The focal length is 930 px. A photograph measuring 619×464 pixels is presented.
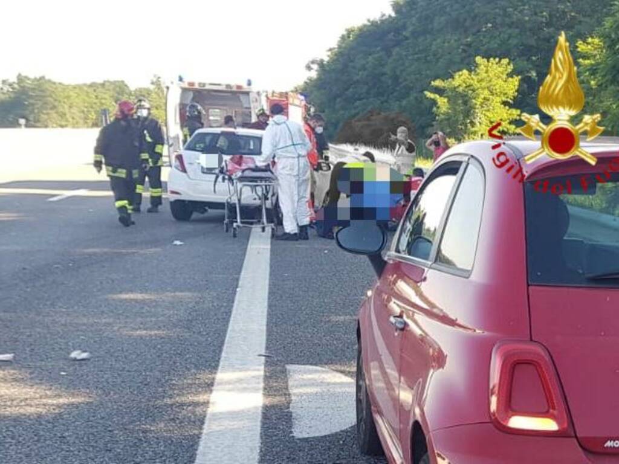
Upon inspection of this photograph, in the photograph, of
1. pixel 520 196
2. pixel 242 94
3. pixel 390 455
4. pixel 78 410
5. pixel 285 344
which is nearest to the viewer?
pixel 520 196

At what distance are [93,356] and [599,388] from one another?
4813 mm

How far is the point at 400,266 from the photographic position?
3910 millimetres

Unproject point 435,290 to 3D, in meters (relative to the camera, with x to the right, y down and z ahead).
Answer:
(0.42, 0.20, 3.09)

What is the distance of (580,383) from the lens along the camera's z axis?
248 centimetres

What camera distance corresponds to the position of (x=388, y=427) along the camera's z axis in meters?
3.69

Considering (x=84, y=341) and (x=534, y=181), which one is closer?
(x=534, y=181)

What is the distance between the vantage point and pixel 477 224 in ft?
9.73

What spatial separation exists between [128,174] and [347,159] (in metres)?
4.47

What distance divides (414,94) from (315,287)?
50708 mm

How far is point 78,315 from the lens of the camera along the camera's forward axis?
812 cm

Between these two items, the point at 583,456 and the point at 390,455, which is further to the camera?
the point at 390,455

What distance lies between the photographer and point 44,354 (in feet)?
22.0

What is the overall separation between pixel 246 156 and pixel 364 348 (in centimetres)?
1065

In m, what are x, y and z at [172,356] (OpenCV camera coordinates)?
(-0.98, 0.89, 6.70)

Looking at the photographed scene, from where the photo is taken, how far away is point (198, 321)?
793cm

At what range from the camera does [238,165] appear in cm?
1410

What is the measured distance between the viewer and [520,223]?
281 cm

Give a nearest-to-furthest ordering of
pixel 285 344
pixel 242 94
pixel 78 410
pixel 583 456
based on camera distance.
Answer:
pixel 583 456 → pixel 78 410 → pixel 285 344 → pixel 242 94

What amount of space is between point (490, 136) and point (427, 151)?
1343 inches

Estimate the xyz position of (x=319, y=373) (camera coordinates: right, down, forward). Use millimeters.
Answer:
(67, 942, 6234)

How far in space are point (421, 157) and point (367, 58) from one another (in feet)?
110

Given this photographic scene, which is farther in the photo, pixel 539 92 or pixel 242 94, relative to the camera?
pixel 242 94
